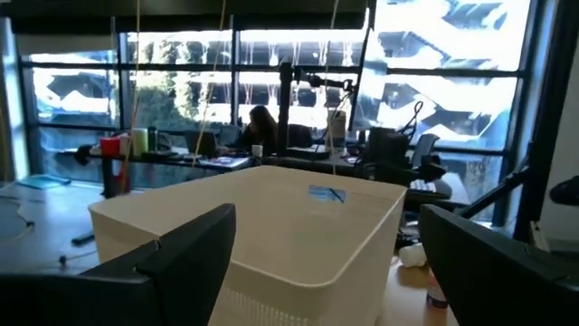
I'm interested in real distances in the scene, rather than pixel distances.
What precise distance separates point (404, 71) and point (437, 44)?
0.392 m

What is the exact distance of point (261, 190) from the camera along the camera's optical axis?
1.808 feet

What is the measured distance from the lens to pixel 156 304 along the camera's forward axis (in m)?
0.060

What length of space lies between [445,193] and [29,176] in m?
4.840

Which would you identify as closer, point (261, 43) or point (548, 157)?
point (548, 157)

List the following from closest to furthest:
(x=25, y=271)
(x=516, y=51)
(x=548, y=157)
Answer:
(x=548, y=157) → (x=25, y=271) → (x=516, y=51)

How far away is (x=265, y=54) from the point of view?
10.628ft

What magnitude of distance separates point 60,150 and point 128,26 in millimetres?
1795

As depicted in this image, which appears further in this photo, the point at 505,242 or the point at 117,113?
the point at 117,113

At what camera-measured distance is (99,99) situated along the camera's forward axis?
3517 millimetres

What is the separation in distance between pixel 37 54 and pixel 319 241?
456.1 cm

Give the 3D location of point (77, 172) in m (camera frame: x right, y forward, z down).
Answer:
(-2.727, 3.681, 0.089)

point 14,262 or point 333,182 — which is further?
point 14,262

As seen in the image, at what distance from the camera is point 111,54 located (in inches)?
133.89

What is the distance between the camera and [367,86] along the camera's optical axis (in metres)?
1.173

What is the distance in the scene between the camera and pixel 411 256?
2.222 feet

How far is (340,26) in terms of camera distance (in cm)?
306.4

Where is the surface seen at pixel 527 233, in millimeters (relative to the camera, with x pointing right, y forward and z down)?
(563, 691, 161)

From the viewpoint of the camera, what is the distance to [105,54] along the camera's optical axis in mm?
3412

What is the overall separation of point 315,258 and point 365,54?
834 mm

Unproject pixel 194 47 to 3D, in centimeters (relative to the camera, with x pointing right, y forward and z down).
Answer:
(-111.5, 331.5, -134.1)

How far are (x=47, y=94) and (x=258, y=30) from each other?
2.763 meters

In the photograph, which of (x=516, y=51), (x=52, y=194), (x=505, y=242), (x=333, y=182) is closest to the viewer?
(x=505, y=242)
